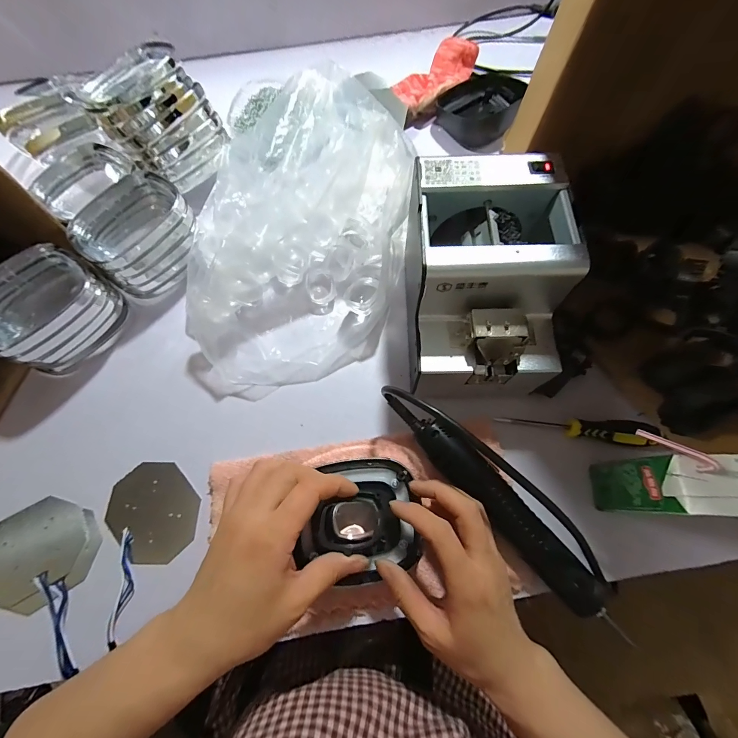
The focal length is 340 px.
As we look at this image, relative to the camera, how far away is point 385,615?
0.30m

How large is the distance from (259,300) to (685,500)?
429 millimetres

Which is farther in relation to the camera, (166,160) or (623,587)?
(623,587)

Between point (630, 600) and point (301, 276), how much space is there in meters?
0.73

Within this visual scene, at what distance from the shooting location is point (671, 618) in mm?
536

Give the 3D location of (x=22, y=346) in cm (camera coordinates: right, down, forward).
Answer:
(-32.0, -2.0, 31.6)

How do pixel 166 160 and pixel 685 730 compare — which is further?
pixel 685 730

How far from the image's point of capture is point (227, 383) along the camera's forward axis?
38.2cm

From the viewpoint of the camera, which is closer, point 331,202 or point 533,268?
point 533,268

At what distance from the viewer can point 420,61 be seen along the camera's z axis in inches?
23.46

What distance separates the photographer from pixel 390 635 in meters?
0.36

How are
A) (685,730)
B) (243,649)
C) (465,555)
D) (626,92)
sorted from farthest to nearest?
(685,730) → (626,92) → (465,555) → (243,649)

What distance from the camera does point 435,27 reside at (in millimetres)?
591

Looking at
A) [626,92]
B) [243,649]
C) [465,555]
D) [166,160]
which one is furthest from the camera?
[166,160]

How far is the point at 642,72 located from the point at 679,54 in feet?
0.11

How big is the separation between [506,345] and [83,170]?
57.4 cm

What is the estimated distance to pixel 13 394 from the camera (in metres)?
0.38

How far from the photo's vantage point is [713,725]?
0.52 metres

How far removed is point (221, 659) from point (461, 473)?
22.2 cm

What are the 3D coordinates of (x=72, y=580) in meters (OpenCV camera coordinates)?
(-0.274, 0.196, 0.316)

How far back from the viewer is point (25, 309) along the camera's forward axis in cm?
37.7

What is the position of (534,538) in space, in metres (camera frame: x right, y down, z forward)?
(0.141, 0.145, 0.291)

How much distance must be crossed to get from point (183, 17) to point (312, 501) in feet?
2.49
